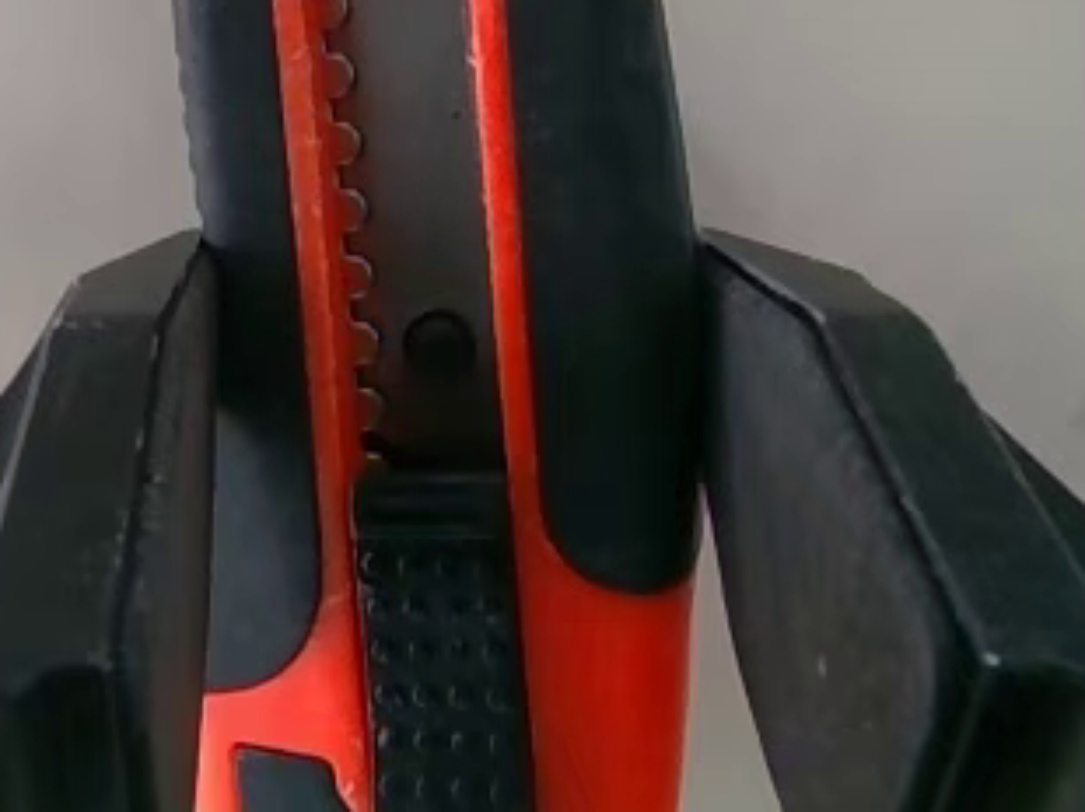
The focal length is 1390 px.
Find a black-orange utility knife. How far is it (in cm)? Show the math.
Position in the image: (421, 29)
Edges: (198, 183), (680, 162)
Size in pixels = √((680 - 198)² + (183 - 162)²) = 482 px
Actual size ≈ 3.1 cm
Distance from the camera = focal length · actual size / size in pixels = 1390 · 3.1 / 482 = 8.9 cm
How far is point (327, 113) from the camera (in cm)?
9.1
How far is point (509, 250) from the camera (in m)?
0.088
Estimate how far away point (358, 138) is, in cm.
9.1
